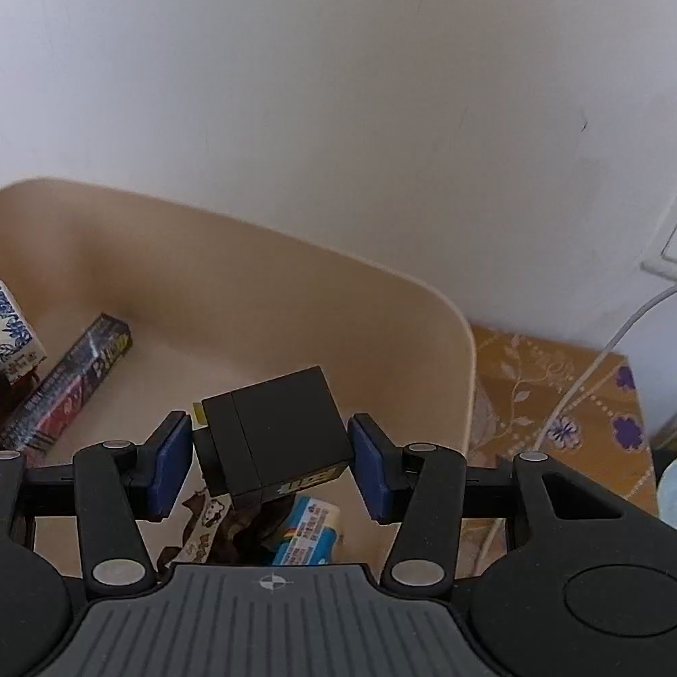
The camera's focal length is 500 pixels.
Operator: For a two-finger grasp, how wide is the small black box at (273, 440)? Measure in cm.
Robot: 3.5 centimeters
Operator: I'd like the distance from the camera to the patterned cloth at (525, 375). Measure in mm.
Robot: 343 millimeters
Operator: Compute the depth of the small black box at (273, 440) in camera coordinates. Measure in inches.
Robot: 4.3 inches
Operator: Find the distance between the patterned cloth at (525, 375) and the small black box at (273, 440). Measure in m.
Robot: 0.301 meters
